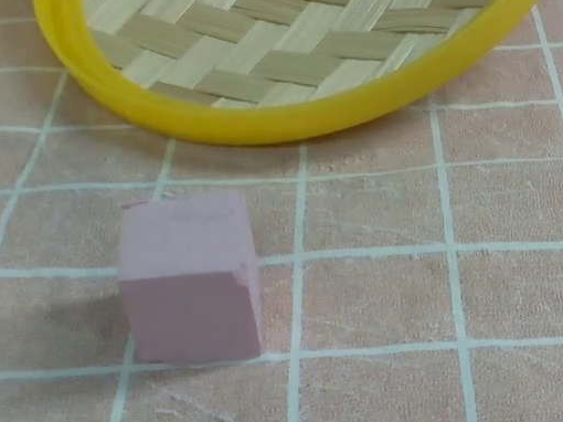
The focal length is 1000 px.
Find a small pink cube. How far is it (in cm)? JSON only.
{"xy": [190, 287], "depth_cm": 26.7}
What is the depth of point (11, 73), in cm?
40.4
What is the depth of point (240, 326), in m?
0.279
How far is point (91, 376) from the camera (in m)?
0.285
